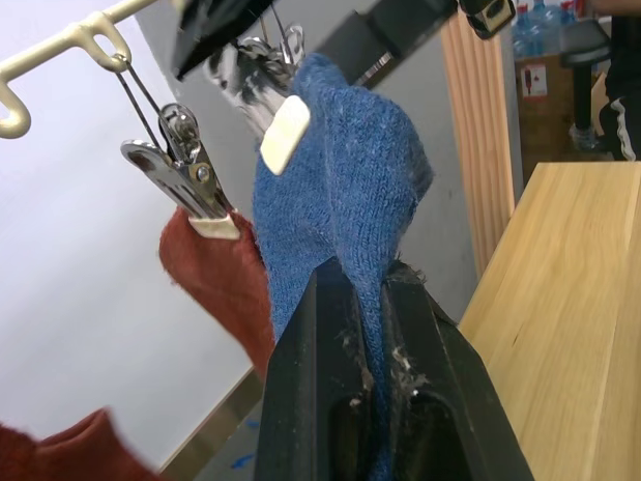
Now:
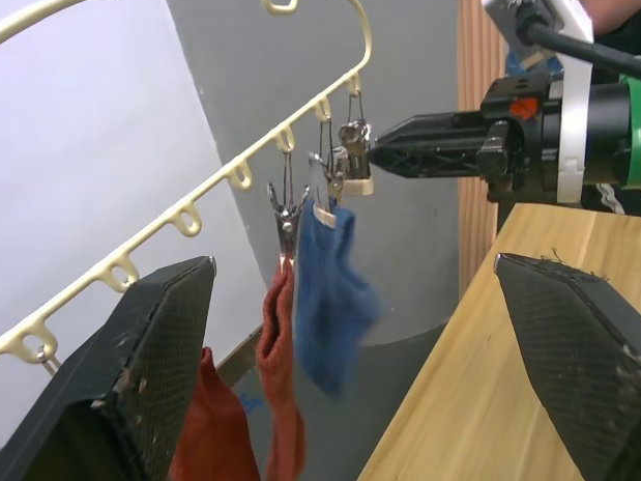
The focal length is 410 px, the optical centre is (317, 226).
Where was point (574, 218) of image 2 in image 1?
[613, 176]
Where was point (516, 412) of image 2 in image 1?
[561, 445]
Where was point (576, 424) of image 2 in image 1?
on the gripper
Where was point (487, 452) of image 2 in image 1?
out of view
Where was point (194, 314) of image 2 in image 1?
on the gripper
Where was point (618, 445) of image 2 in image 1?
on the gripper
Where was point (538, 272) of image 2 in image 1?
on the gripper
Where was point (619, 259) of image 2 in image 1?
out of view
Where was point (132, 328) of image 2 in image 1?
on the gripper
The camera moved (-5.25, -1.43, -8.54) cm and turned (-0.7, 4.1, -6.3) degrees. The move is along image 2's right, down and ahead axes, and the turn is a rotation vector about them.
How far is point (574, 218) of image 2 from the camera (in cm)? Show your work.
Same point in image 1: (613, 176)
Lens distortion: too large to triangulate
Estimated depth: about 51.6 cm
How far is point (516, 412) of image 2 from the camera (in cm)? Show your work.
Same point in image 1: (561, 445)
Lens distortion: too large to triangulate
Estimated depth: about 32.3 cm
